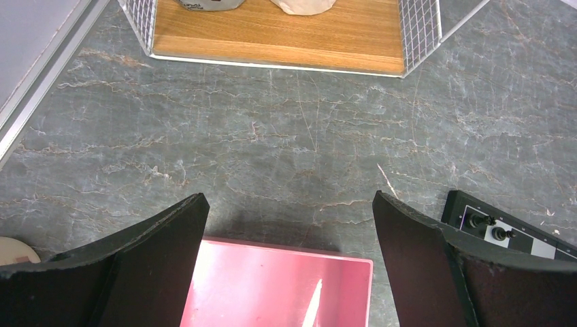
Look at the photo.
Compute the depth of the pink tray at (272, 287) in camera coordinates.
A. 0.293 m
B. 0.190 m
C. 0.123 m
A

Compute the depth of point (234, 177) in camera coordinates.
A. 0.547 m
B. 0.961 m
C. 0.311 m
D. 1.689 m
C

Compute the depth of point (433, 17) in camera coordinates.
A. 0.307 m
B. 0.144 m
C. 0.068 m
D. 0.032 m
A

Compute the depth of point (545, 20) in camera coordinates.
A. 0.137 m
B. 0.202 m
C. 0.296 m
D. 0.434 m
D

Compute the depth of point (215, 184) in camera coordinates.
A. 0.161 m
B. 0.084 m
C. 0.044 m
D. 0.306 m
D

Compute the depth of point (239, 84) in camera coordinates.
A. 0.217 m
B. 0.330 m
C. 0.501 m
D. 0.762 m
B

